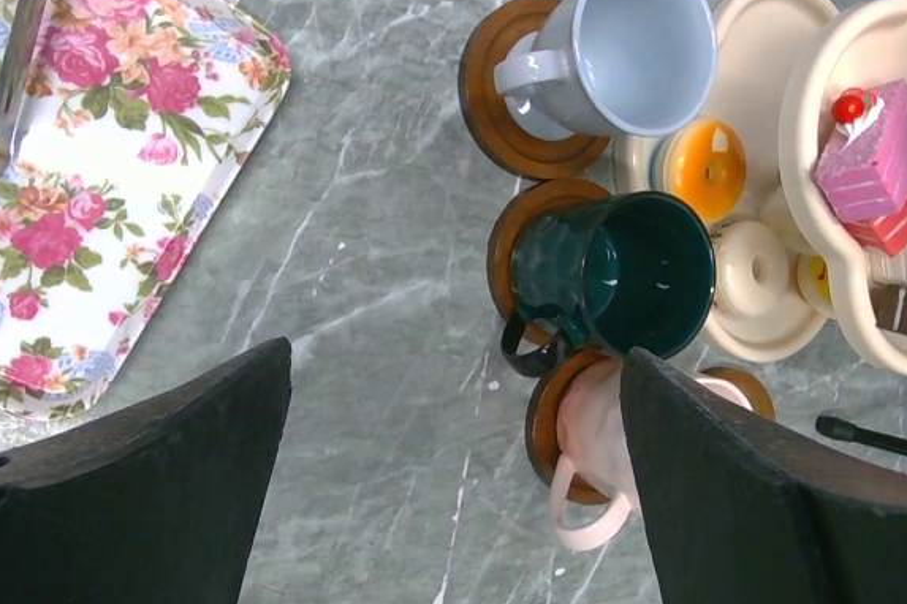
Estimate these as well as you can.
Input: Which word, left or right, makes 'the pale pink glossy mug is not to the ___ of the gripper' false from the camera's view?
Output: right
Input: If you stood beside the camera facing the same way as the lens, which side is the pale pink glossy mug on, right or left?
Output: right
